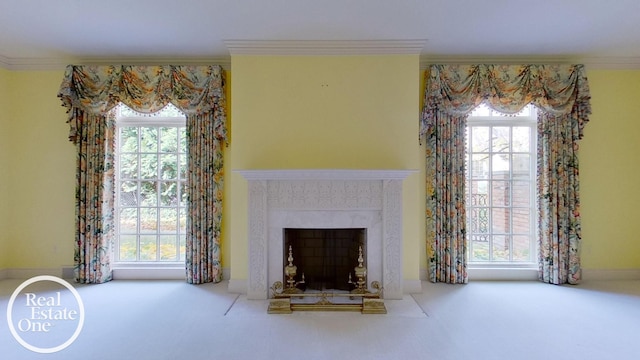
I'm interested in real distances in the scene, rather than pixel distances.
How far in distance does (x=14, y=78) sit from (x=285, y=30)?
3.32 meters

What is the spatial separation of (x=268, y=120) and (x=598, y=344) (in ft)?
10.8

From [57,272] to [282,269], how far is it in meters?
2.74

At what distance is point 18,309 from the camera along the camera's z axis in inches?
115

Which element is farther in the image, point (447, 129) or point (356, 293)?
point (447, 129)

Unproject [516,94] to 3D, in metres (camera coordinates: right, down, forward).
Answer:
(2.15, -0.94, 3.58)

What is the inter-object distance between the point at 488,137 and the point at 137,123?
4215 mm

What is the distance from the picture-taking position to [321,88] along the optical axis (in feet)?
11.1

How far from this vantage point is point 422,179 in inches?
148

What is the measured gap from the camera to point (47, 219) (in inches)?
150

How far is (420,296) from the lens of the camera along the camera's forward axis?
327 cm

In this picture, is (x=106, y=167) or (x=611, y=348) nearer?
(x=611, y=348)

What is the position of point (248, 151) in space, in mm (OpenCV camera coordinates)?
(-737, -294, 3363)

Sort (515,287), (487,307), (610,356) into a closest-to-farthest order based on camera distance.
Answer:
(610,356) → (487,307) → (515,287)

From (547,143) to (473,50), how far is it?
135 centimetres

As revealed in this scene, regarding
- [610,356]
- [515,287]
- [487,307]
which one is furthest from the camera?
[515,287]

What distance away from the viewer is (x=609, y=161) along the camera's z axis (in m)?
3.79

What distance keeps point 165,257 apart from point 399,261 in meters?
2.73

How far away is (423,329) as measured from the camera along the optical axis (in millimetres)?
2561

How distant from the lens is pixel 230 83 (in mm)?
3775

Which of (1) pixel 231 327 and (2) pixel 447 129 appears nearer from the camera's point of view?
(1) pixel 231 327

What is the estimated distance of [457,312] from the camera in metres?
2.88

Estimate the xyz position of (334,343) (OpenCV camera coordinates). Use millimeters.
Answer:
(105, 1182, 2359)
